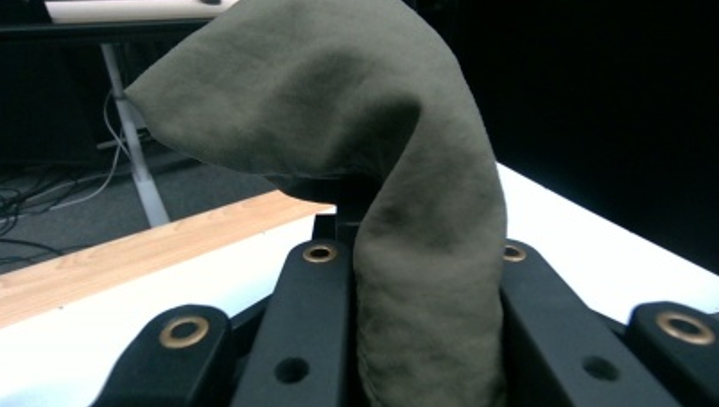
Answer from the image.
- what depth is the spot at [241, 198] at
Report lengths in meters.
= 1.67
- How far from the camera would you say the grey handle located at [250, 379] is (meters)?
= No grey handle visible
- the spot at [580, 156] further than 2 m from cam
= No
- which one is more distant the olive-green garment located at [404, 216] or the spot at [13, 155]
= spot at [13, 155]
